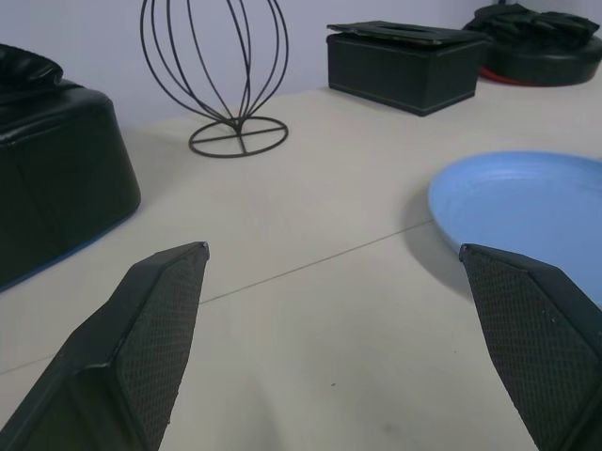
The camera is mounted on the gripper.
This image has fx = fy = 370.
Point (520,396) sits 7.4 cm from the camera.
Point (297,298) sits 24.6 cm from the camera.
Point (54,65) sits 31.5 cm from the camera.
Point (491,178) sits 33.7 cm from the camera.
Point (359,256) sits 27.6 cm from the camera.
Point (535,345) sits 7.0 cm from the camera.
